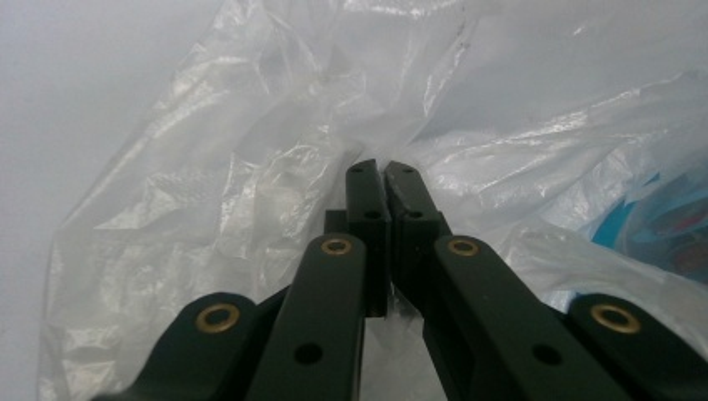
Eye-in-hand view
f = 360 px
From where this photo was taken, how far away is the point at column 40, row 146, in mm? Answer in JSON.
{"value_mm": 105}
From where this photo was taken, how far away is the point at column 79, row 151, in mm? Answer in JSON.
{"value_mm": 107}
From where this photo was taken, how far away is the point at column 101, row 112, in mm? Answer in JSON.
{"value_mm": 112}
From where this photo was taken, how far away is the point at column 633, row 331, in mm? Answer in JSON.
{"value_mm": 57}
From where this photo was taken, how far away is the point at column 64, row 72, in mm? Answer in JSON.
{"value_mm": 114}
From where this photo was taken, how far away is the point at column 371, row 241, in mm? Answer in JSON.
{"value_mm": 84}
